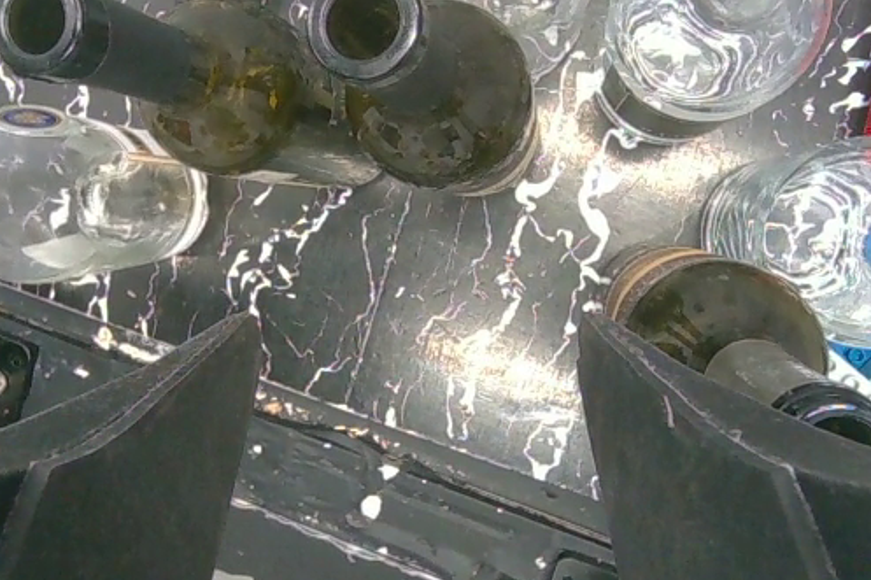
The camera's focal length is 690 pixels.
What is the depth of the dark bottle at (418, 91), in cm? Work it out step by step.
Actual size ~ 6.7 cm
Endpoints: (384, 167), (459, 1)
Size in the image = sqrt((459 - 384)**2 + (167 - 1)**2) = 182 px
Distance = focal length * actual size / size in the image = 690 * 6.7 / 182 = 25.4 cm
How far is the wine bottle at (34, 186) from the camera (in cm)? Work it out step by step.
Actual size ~ 8.6 cm
Endpoints: (34, 107), (34, 282)
Size in the image = 282 - 107 = 175 px
Distance = focal length * actual size / size in the image = 690 * 8.6 / 175 = 33.9 cm
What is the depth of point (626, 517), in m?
0.115
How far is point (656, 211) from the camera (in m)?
0.434
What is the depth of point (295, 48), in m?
0.277
